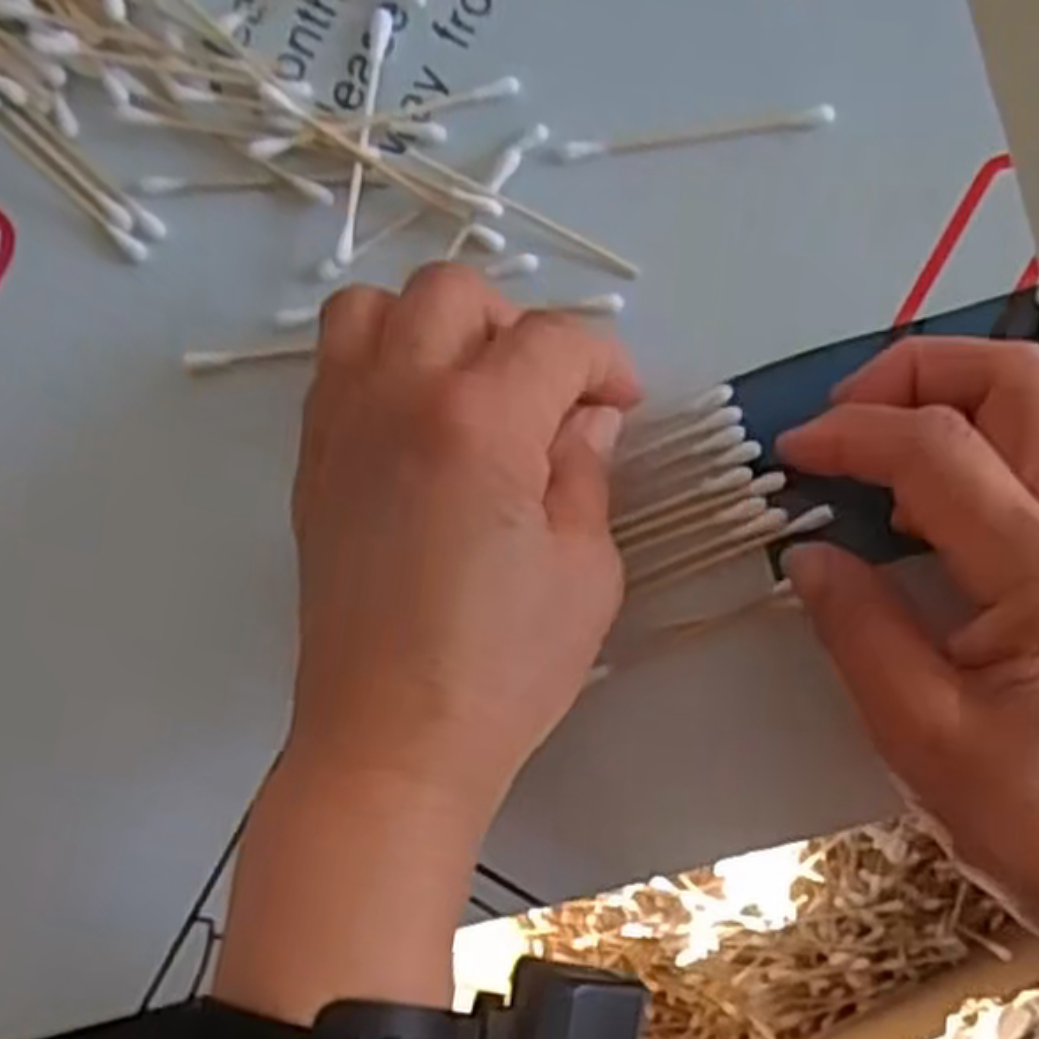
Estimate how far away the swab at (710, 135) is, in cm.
33.5
